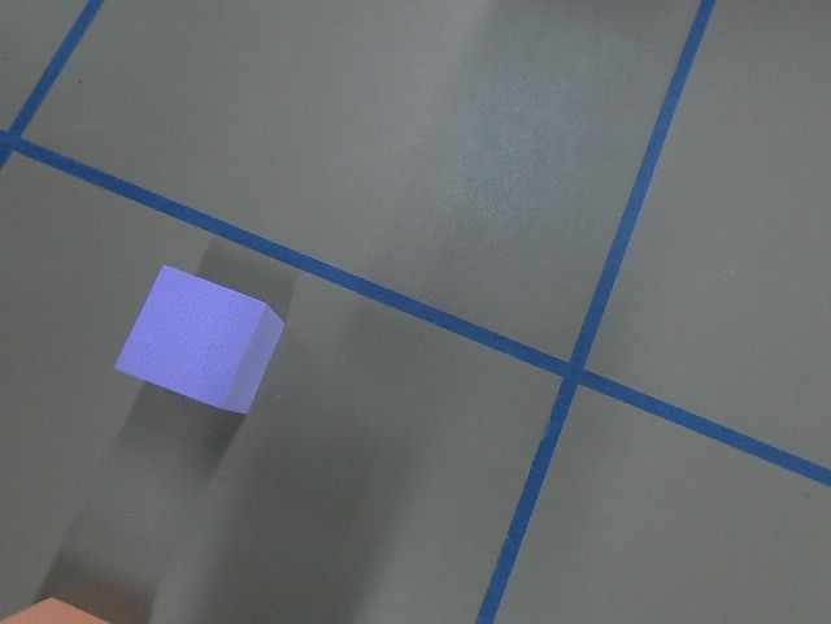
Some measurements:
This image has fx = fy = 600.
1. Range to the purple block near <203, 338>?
31.9 cm
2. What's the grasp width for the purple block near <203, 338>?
7.6 cm
